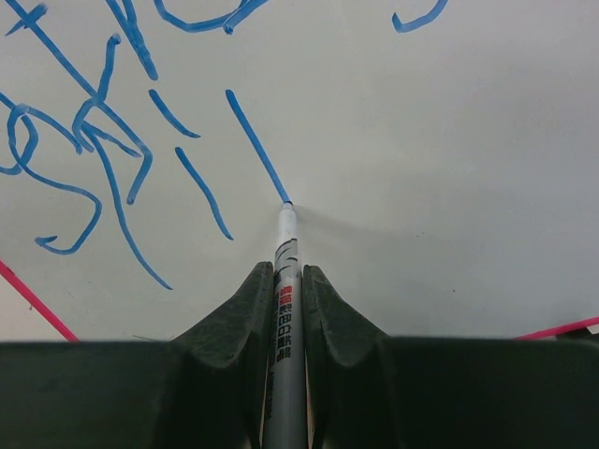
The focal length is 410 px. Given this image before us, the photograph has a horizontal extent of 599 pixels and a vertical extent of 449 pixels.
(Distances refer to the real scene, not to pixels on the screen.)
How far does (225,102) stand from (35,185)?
0.303 feet

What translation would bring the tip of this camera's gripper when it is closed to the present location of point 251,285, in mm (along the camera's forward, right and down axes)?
(-33, -9, 0)

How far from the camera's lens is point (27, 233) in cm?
18.5

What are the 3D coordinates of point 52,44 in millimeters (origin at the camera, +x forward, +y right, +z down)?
(142, -88, -64)

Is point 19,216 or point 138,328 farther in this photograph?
point 138,328

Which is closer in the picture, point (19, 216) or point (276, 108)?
point (276, 108)

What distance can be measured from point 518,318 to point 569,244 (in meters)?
0.06

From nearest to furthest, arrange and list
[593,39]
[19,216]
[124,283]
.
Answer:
[593,39] < [19,216] < [124,283]

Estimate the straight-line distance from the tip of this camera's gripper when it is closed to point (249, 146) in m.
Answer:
0.05

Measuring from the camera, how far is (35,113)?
0.15m

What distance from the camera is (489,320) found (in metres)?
0.23

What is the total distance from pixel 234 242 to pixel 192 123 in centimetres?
5.9

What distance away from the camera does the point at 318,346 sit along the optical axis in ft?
0.25

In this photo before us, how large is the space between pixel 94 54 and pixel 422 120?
0.407ft

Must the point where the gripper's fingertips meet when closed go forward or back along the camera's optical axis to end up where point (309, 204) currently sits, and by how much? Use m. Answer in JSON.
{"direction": "forward", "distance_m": 0.029}

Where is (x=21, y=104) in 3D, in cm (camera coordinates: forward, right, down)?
(15.3, -10.6, -4.6)

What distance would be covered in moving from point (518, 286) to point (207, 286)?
162 millimetres

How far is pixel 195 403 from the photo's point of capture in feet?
0.14

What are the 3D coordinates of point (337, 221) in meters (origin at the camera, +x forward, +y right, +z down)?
(0.183, 0.017, -0.002)

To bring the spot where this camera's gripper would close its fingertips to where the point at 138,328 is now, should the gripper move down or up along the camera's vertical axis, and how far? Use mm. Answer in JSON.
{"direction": "down", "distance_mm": 39}

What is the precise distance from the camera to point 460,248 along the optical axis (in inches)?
7.61

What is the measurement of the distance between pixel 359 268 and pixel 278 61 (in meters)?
0.10

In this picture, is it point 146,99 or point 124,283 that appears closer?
point 146,99

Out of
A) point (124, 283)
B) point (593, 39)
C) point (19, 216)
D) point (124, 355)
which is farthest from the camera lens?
point (124, 283)

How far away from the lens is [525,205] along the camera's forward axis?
0.18 metres

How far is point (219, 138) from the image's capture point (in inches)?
6.41

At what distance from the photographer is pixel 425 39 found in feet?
0.47
